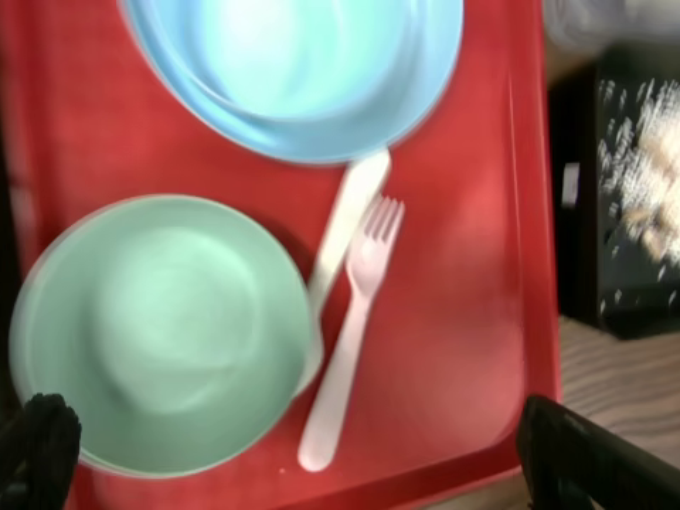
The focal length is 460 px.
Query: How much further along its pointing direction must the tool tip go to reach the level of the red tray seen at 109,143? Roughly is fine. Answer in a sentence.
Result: Along the tool axis, the red tray seen at 109,143 sits beyond the tool tip by 6 inches.
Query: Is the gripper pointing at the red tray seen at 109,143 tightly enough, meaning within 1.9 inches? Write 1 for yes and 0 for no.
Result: 0
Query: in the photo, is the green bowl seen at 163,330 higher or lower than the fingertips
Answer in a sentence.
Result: The green bowl seen at 163,330 is higher in the photo.
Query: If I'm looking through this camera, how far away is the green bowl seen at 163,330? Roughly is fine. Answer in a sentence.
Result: The photo places the green bowl seen at 163,330 at a depth of 9 inches.
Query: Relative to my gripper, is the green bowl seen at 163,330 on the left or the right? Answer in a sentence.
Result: In this image, the green bowl seen at 163,330 sits on the gripper's left.
